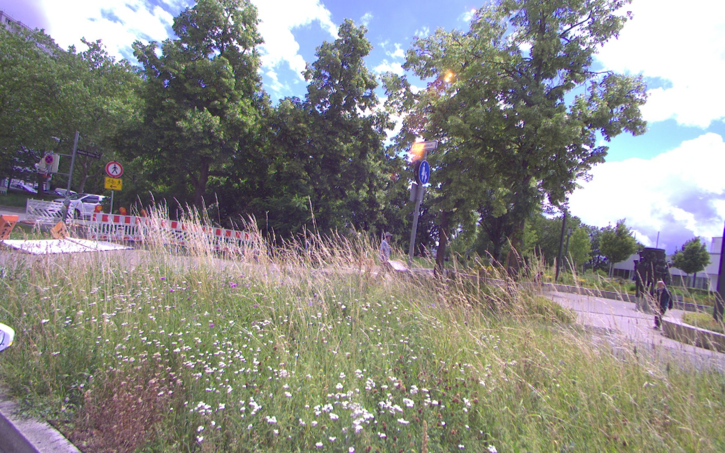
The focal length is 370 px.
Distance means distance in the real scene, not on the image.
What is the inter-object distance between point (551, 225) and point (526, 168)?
216ft

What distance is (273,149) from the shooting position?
1659 centimetres

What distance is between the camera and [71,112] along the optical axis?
2966cm

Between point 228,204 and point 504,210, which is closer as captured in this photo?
point 504,210

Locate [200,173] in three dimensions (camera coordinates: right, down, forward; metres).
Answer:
(-9.42, -3.51, 21.46)

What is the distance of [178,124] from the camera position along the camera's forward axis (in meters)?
14.8

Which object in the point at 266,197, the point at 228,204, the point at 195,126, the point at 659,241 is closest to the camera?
the point at 195,126

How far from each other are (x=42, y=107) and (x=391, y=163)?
3232cm

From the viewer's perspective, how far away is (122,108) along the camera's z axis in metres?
18.4

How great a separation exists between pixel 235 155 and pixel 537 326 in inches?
608

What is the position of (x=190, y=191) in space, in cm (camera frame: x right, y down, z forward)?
(-1016, -255, 2174)

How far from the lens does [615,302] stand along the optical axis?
910 inches

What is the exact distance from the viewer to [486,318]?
630 cm

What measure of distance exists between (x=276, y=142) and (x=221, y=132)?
96.4 inches

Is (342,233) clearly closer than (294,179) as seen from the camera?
No

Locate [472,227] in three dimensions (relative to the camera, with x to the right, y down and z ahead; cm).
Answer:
(512, -39, 1762)

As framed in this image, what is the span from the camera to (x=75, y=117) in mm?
31005

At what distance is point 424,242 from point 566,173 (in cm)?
3506

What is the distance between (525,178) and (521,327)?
23.9ft

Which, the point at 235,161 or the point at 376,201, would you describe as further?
the point at 376,201

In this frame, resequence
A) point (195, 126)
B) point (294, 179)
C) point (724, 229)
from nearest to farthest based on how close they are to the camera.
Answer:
point (724, 229) < point (195, 126) < point (294, 179)

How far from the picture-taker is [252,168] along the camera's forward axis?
56.1 feet

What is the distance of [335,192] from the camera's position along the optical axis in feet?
59.3
